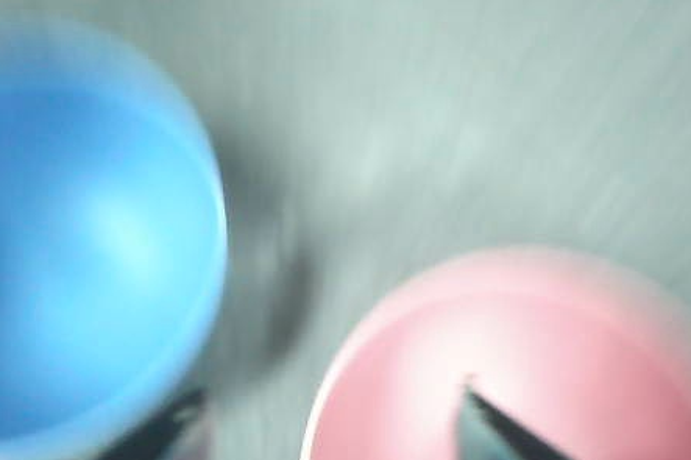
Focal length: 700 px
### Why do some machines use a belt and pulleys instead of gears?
Belts run quietly and can carry motion between shafts that are far apart.

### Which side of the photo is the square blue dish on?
The blue dish is on the left, but it is round rather than square.

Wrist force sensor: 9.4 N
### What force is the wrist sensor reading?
The wrist force sensor reads 9.4 N.

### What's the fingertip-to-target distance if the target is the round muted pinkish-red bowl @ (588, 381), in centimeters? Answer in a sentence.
The separation between the fingertips and the round muted pinkish-red bowl @ (588, 381) measures 18.9 cm.

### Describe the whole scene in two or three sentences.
A blue bowl on the left and a pink bowl at the lower right sit on a plain grey-green surface, both partly cut off by the edge of the photo. The tips of two dark gripper fingers show at the bottom, one of them in front of the pink bowl. The picture is blurred, as if the camera was moving.

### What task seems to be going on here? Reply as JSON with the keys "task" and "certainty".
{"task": "moving the gripper over or towards the bowls, perhaps to pick one up or put something in one", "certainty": "low"}

